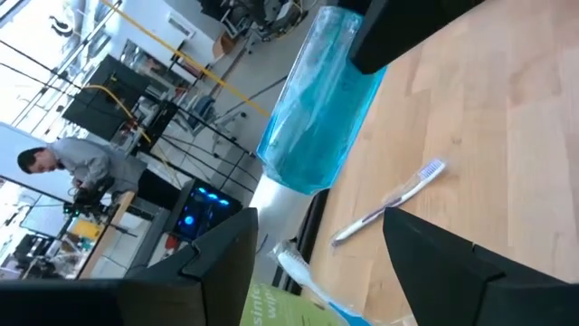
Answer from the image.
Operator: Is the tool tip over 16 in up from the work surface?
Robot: No.
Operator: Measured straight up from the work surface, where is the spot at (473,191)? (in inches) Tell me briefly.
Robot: Its height is 0.0 in.
